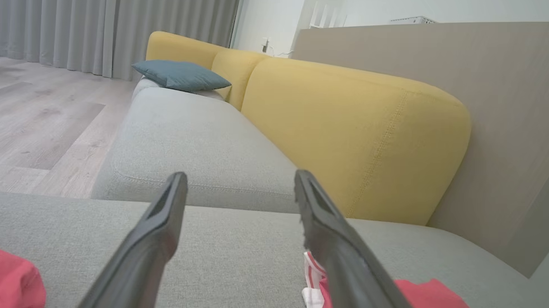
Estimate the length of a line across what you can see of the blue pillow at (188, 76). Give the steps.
Actual size ≈ 63.5 cm
Edge pixels: (133, 67), (230, 83)
Size in pixels = √((230 - 133)² + (83 - 67)²) = 98 px
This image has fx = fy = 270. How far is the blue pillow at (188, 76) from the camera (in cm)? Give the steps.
Depth = focal length · actual size / size in pixels = 270 · 63.5 / 98 = 174.9 cm
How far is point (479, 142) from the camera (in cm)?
71.0
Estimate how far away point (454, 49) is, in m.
0.81
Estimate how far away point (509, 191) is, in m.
0.63
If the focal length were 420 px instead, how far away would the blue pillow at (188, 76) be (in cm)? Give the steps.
Depth = focal length · actual size / size in pixels = 420 · 63.5 / 98 = 272.1 cm
